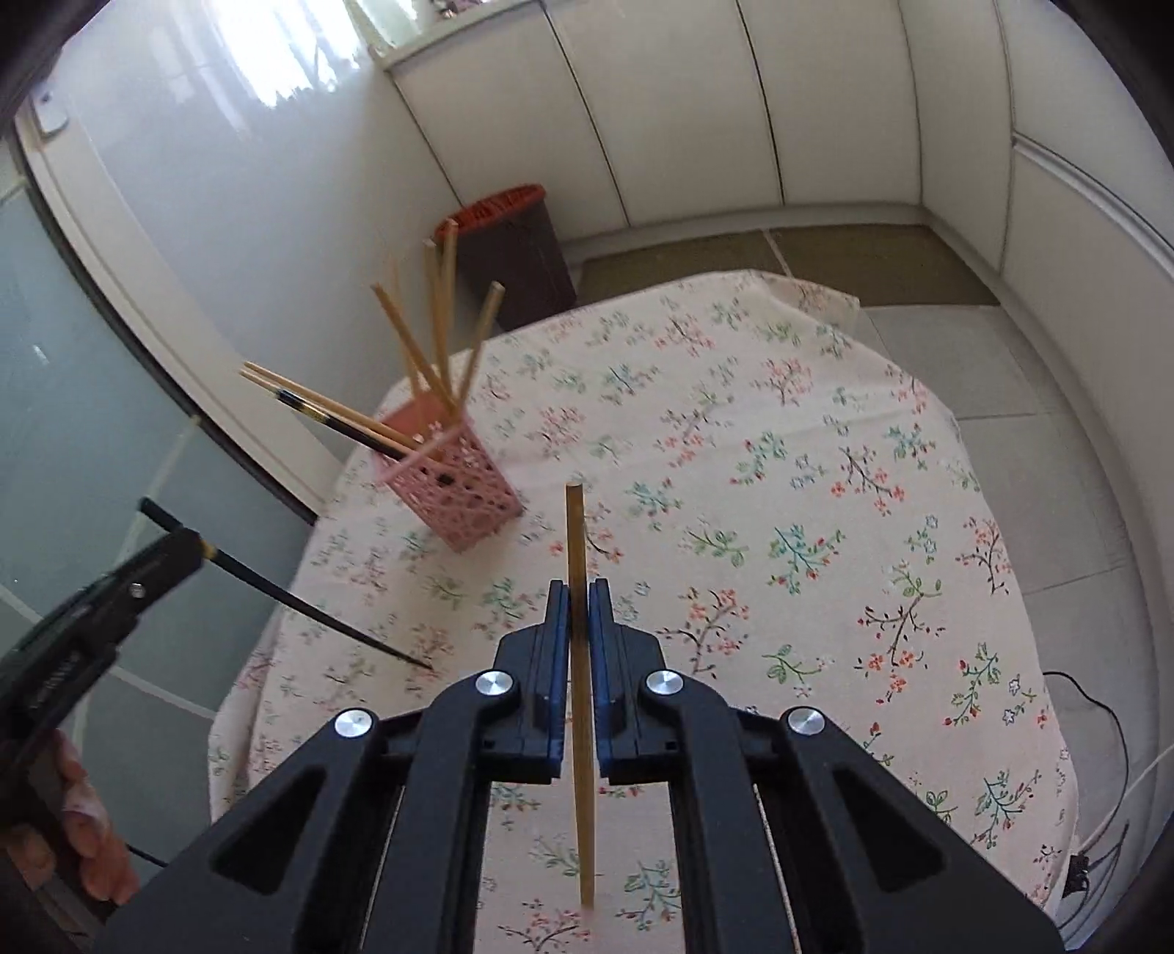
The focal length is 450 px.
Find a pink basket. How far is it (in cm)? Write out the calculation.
Position in the image: (467, 505)
Opposite edges: (396, 410), (481, 538)
Size in pixels = √((481 - 396)² + (538 - 410)²) = 154 px
Real size ≈ 12.1 cm
Distance from the camera = focal length × real size / size in pixels = 450 × 12.1 / 154 = 35.4 cm
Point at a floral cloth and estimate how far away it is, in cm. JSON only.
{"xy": [789, 514], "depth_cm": 27.6}
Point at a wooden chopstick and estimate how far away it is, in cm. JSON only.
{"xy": [580, 750], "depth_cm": 11.8}
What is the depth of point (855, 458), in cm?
28.0
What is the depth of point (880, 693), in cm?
19.1
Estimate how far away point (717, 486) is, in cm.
30.9
